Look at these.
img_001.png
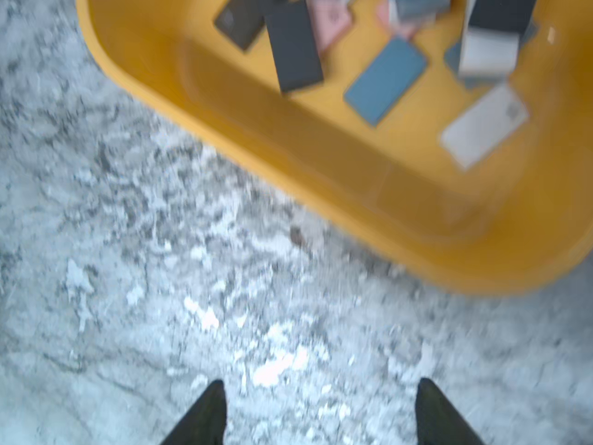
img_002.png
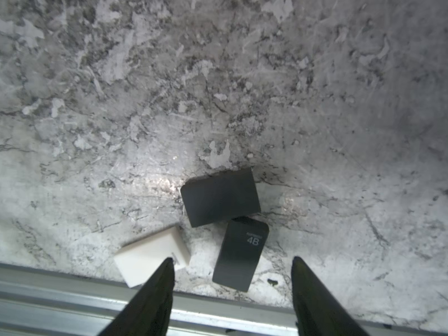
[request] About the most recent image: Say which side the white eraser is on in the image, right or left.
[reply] Left.
